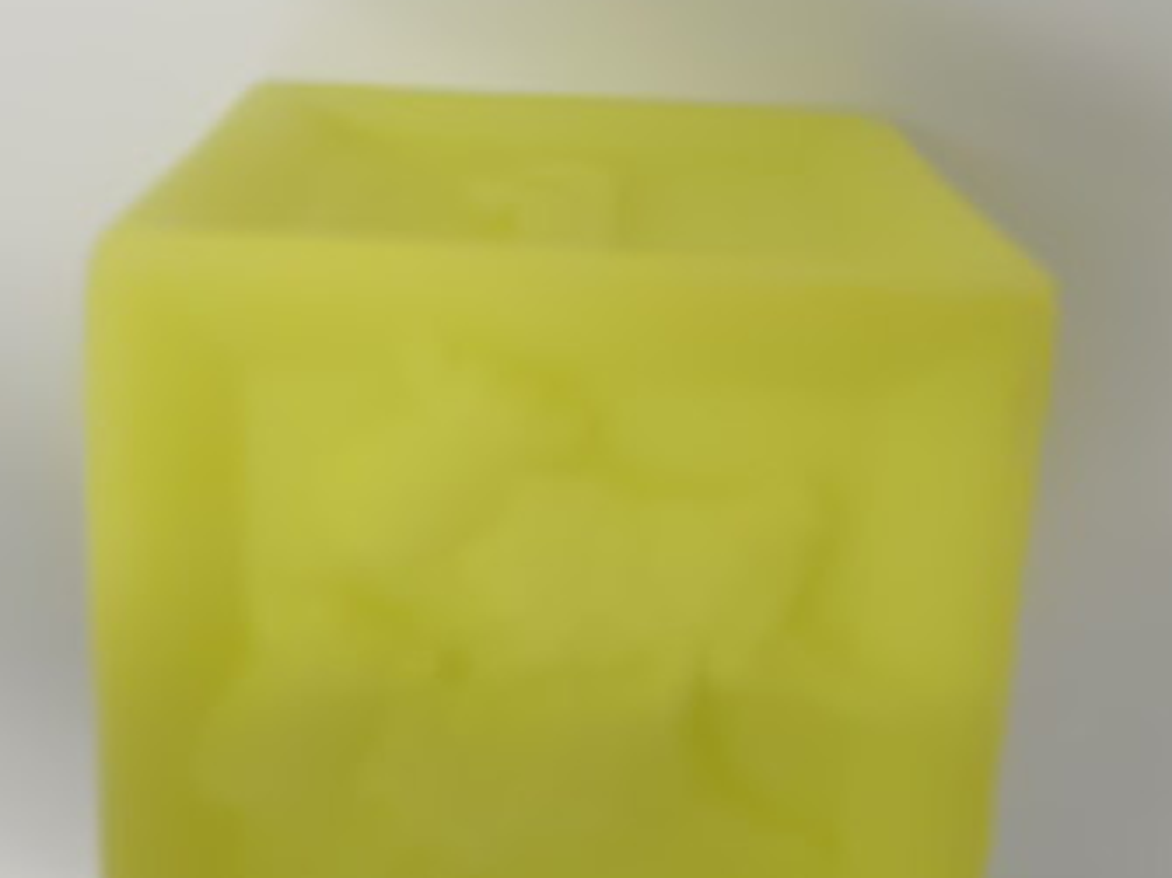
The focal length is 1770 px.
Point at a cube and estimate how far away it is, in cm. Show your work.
Position in the image: (561, 452)
Opposite edges: (93, 575), (1017, 597)
Size in pixels = √((1017 − 93)² + (597 − 575)²) = 924 px
True size ≈ 5.7 cm
Distance from the camera = focal length × true size / size in pixels = 1770 × 5.7 / 924 = 10.9 cm
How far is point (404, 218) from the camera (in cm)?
11.1
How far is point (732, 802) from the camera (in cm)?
11.1
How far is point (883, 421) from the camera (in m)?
0.10
